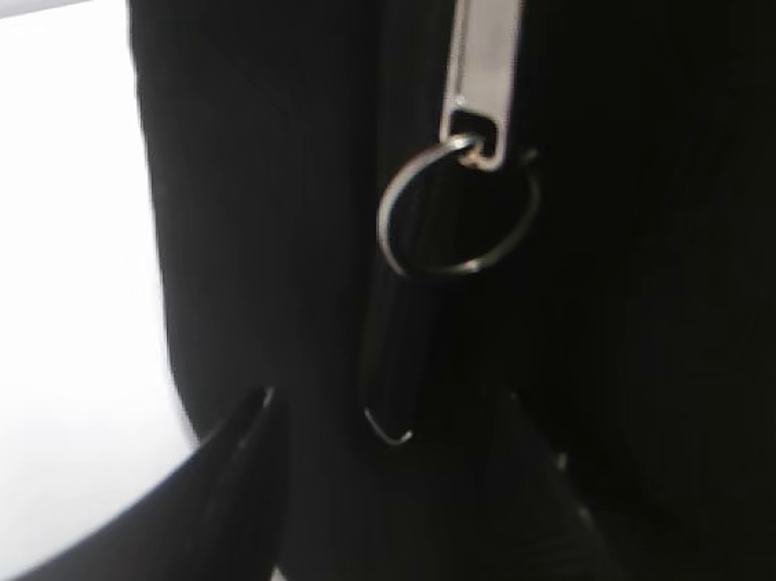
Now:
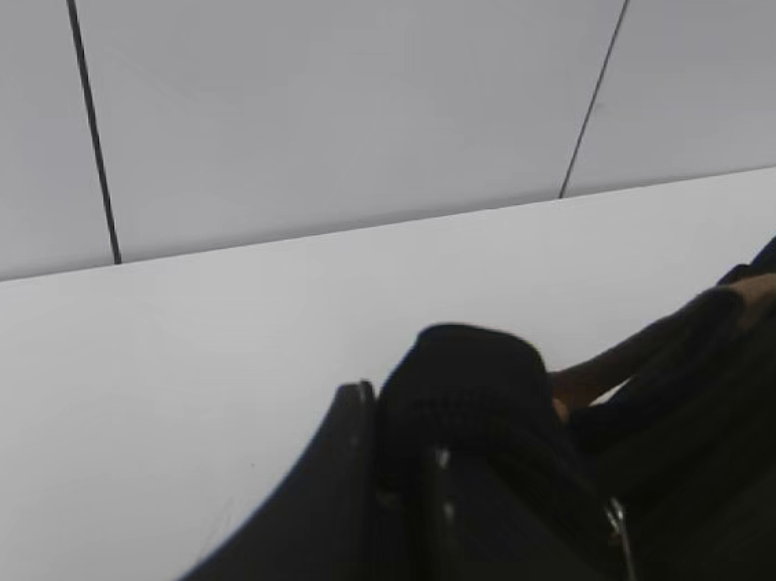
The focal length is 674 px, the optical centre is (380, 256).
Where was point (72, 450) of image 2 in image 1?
out of view
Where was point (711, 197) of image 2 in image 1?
out of view
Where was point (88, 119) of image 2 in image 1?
out of view
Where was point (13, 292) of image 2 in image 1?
out of view
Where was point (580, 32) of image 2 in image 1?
out of view
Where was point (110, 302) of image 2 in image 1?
out of view
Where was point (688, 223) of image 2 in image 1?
out of view
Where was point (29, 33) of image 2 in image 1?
out of view
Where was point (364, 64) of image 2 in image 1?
out of view
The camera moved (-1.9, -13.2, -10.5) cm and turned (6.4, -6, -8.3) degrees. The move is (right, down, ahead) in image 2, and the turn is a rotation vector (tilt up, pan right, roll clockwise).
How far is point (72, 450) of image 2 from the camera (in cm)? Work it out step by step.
In image 1: out of view, so can't triangulate
Depth ~ 39.7 cm
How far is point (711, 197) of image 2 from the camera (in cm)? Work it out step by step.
In image 1: out of view, so can't triangulate
Depth ~ 66.9 cm
